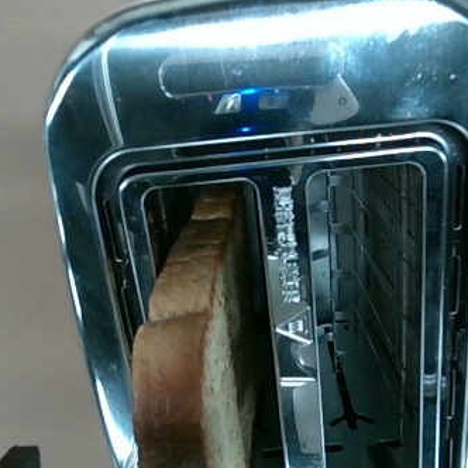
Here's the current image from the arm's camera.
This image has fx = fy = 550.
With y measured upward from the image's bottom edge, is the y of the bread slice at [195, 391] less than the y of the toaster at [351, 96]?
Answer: Yes
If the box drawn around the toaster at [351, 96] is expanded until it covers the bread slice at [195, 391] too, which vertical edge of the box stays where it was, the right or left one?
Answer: Right
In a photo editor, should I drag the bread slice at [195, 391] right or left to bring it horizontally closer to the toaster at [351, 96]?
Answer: Right
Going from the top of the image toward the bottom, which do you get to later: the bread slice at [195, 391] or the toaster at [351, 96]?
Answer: The bread slice
